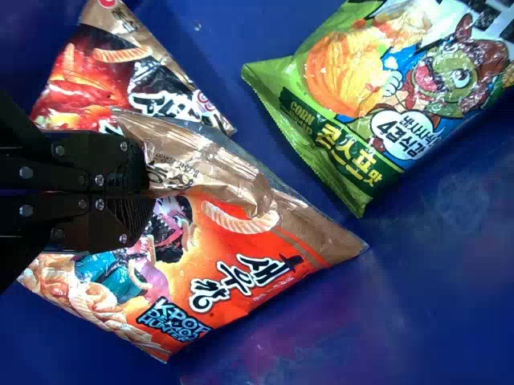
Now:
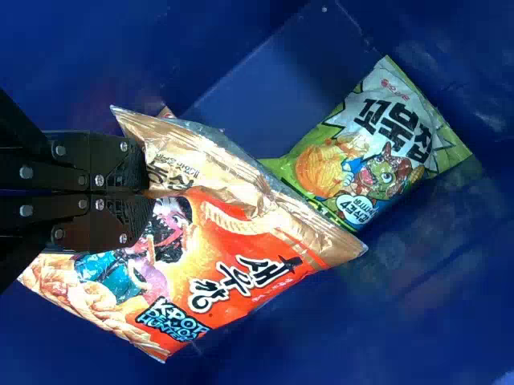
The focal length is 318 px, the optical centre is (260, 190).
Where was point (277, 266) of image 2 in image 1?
moved
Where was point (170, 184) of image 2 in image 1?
moved
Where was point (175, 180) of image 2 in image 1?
moved
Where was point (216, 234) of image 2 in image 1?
moved
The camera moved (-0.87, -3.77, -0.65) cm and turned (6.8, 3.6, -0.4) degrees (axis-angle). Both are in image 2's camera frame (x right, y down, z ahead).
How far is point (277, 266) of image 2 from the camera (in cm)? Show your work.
Same point in image 1: it moved, so can't triangulate
Estimated depth: about 17.5 cm
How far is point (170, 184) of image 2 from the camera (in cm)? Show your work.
Same point in image 1: it moved, so can't triangulate
Estimated depth: about 15.1 cm
